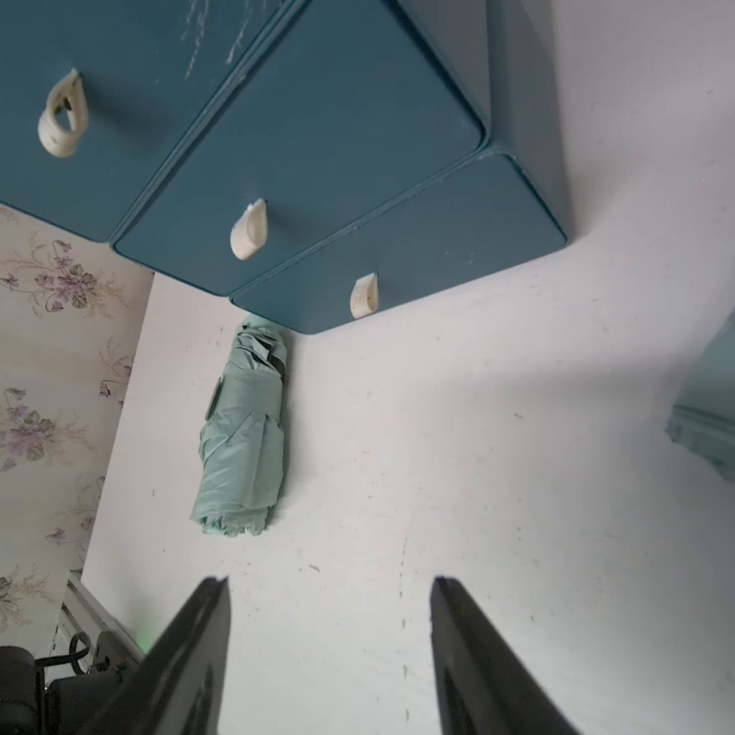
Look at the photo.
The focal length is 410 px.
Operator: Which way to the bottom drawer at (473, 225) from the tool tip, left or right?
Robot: Right
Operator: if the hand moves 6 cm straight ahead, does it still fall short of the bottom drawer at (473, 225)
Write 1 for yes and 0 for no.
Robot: 1
